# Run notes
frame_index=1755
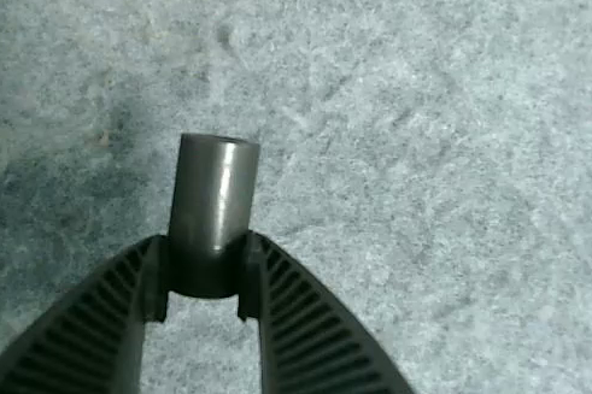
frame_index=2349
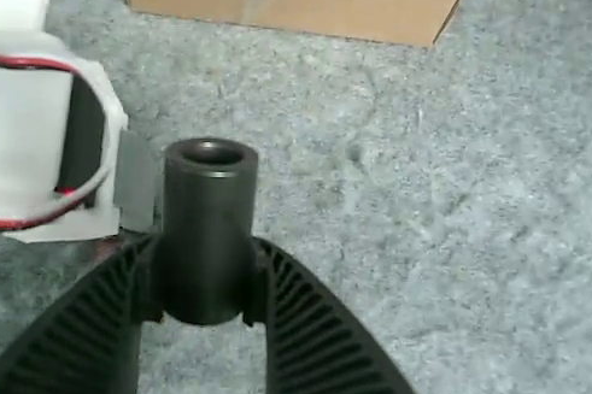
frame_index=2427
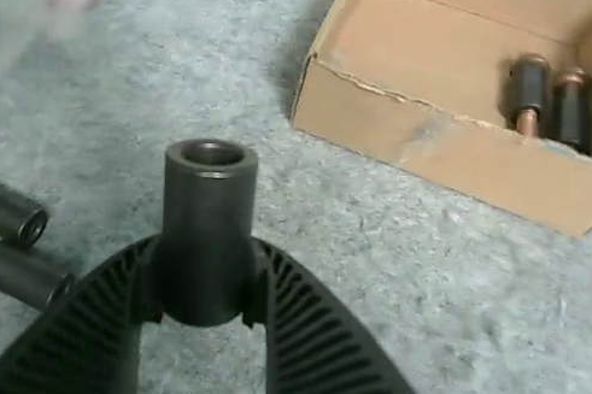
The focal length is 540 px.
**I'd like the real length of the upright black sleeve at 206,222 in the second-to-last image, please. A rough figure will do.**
0.04m, roughly.

